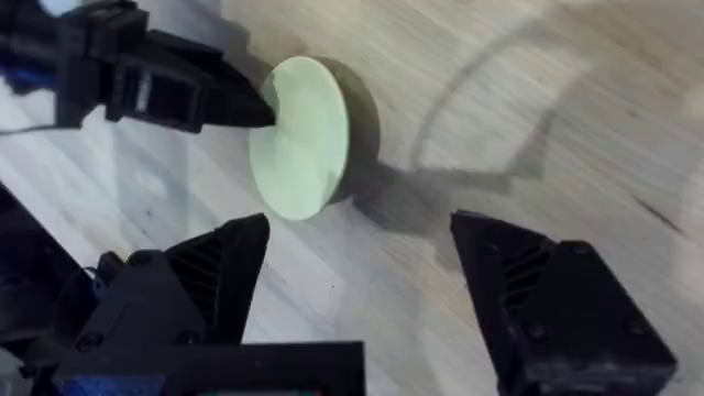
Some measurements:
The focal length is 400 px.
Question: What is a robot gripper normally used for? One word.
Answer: Grasping

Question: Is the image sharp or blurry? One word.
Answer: Blurry

Question: So how far away from us is the plate at (299, 139) in this picture, in cm?
Answer: 29

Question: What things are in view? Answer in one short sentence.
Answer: A pale plate held by a black robot gripper, another black gripper's jaws, and a light wooden surface are in view.

